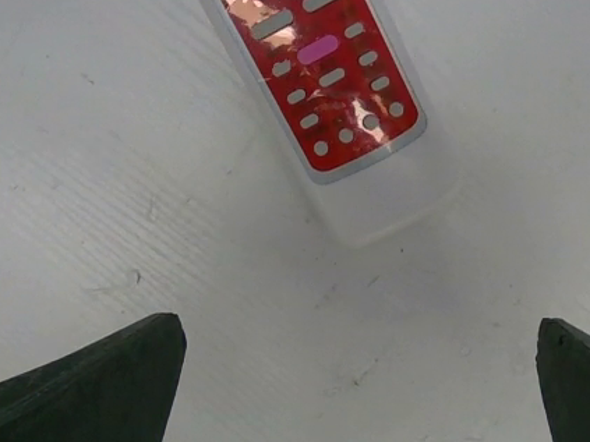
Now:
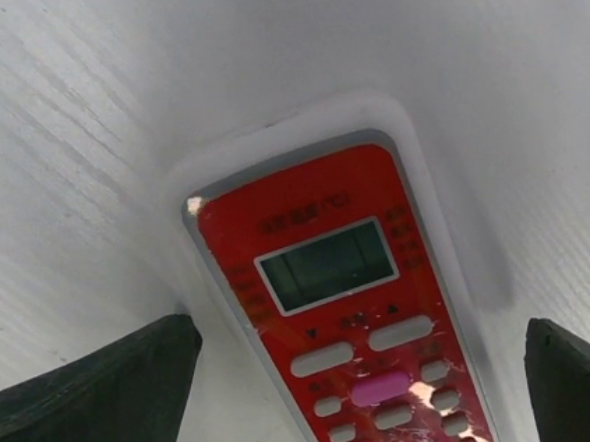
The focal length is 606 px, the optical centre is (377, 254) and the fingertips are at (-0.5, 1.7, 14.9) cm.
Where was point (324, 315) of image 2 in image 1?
out of view
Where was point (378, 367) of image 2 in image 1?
[313, 29]
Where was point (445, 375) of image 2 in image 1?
[362, 32]
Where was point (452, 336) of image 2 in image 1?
out of view
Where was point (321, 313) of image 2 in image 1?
out of view
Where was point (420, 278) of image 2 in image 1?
out of view
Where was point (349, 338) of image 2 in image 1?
[289, 5]
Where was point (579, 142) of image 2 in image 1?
out of view
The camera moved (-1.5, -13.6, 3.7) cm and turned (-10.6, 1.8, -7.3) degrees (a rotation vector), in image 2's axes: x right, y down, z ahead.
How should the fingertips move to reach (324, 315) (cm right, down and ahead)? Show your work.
In image 1: out of view, so can't triangulate
Depth by eye ≈ 13.3 cm
Right of the camera = (x − centre x) × depth / focal length = (324 − 377) × 13.3 / 606 = -1.2 cm
Down from the camera = (y − centre y) × depth / focal length = (315 − 254) × 13.3 / 606 = 1.3 cm
Offset = (right, down, depth) − fingertips = (-1.2, 1.3, 13.3) − (-0.5, 1.7, 14.9) = (-0.7, -0.4, -1.6) cm
Is that point where the fingertips would close? maybe
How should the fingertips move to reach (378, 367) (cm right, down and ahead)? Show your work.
In image 1: (313, 29)
Lens distortion: small
Without the rotation = (313, 29) rotated by (10.6, -1.8, 7.3) degrees = (326, -119)
Shift in y = -119 − 367 = -486 px
Pixels from centre = -119 − 254 = -373 px
Depth = (focal length × move down − pixels from centre × move ahead) / shift = (606 × (-13.6) − (-373) × 3.7) / (-486) = (-8241.6 − (-1380.1)) / (-486) = -6861.5 / (-486) = 14.1 cm
Right of the camera = (x − centre x) × depth / focal length = (378 − 377) × 14.1 / 606 = 0.0 cm
Down from the camera = (y − centre y) × depth / focal length = (367 − 254) × 14.1 / 606 = 2.6 cm
Offset = (right, down, depth) − fingertips = (0.0, 2.6, 14.1) − (-0.5, 1.7, 14.9) = (0.5, 0.9, -0.8) cm
Is that point where the fingertips would close? yes
